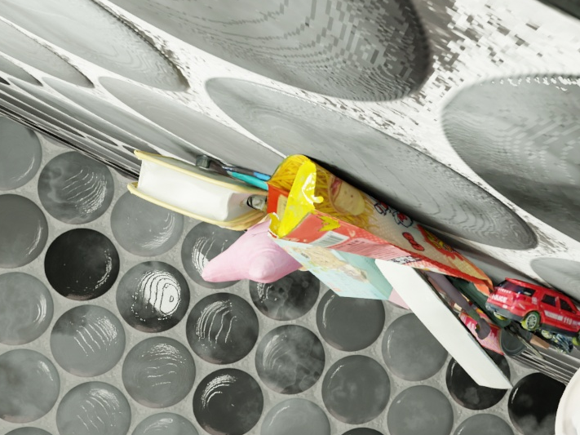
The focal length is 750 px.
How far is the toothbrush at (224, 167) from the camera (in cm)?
91.2
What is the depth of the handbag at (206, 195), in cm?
100.0
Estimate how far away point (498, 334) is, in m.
1.04
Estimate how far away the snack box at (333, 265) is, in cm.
87.8
